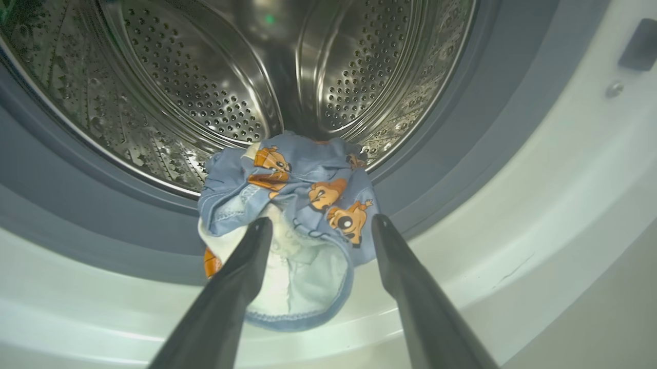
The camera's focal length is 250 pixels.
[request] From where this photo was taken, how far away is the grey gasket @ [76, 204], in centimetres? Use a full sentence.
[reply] The grey gasket @ [76, 204] sits 15 centimetres from the camera.
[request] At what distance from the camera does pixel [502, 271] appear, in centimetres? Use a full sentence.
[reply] The distance between the lens and pixel [502, 271] is 16 centimetres.
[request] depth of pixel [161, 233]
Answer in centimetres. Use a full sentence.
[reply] In this image, the depth of pixel [161, 233] is roughly 18 centimetres.
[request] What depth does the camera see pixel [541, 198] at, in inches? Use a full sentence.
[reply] The camera is separated from pixel [541, 198] by 5 inches.
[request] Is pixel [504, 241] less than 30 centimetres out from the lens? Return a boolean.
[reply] True
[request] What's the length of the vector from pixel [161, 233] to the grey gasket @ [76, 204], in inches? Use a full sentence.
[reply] Pixel [161, 233] and the grey gasket @ [76, 204] are 2 inches apart.
